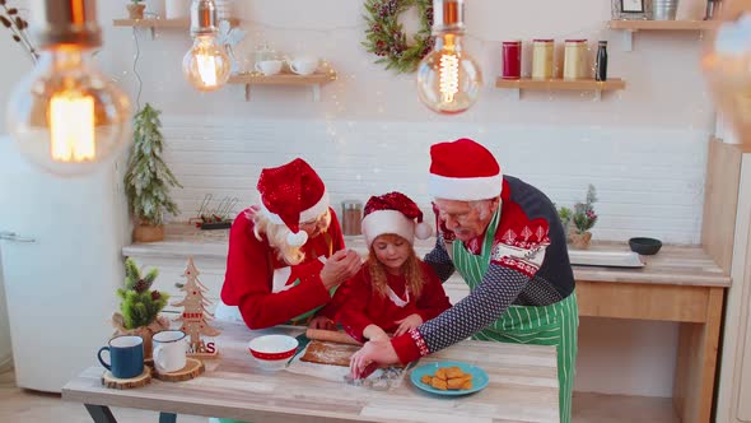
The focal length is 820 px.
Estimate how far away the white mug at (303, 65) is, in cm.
467.2
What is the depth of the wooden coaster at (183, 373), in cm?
253.3
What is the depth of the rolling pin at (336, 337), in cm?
280.3
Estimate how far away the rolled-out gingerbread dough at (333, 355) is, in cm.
269.9
